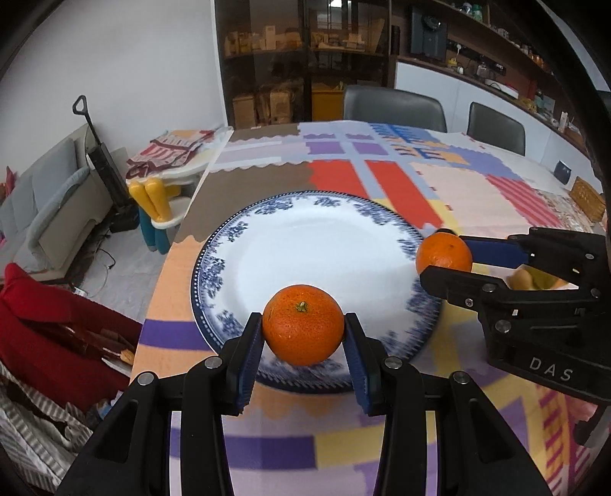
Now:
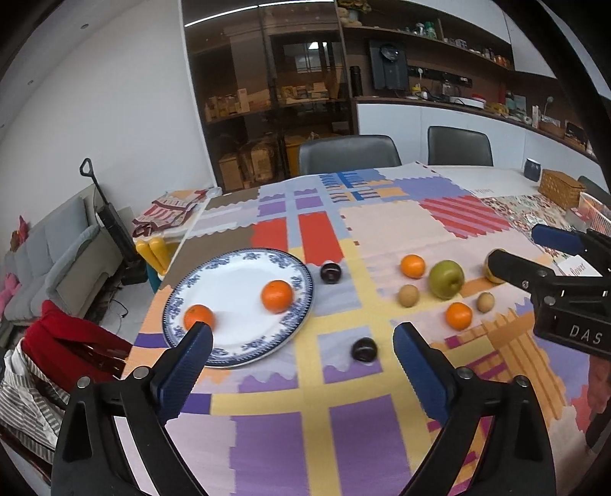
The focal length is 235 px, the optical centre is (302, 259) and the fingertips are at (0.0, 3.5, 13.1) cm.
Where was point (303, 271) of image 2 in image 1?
[412, 233]
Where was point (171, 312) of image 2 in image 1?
[207, 284]
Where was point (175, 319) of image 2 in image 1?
[216, 298]
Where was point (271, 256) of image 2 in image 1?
[357, 206]
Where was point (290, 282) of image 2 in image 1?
[399, 247]
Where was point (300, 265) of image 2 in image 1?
[405, 224]
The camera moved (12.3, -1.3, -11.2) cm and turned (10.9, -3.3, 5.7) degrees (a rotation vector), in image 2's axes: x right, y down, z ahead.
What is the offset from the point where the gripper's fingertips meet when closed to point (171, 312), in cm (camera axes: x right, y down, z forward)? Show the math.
In image 1: (207, 284)
Lens distortion: too large to triangulate
Depth ≈ 29.5 cm
Right of the camera ≈ -18.9 cm
Down from the camera ≈ 7.6 cm
From the fingertips = (right, down, depth) - fingertips = (-18.9, 7.6, 29.5) - (0.0, 3.5, 13.1) = (-18.9, 4.1, 16.4) cm
Between the fingers? no
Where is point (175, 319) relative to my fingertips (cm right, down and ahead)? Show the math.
In image 1: (216, 298)
Lens distortion: too large to triangulate
Depth ≈ 28.5 cm
Right of the camera ≈ -17.7 cm
Down from the camera ≈ 8.3 cm
From the fingertips = (right, down, depth) - fingertips = (-17.7, 8.3, 28.5) - (0.0, 3.5, 13.1) = (-17.7, 4.8, 15.4) cm
Between the fingers? no
